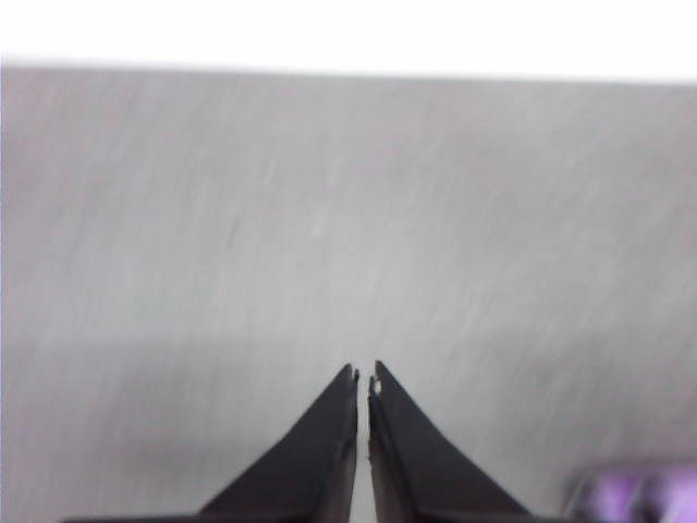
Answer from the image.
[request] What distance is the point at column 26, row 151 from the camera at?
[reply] ~19.0 inches
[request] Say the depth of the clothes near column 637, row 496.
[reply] ~12.2 inches
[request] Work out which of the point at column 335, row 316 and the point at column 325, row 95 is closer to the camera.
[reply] the point at column 335, row 316
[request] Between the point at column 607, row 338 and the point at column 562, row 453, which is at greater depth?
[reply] the point at column 607, row 338
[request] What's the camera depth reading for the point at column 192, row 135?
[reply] ~20.4 inches
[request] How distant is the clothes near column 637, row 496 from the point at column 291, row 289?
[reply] ~11.0 inches
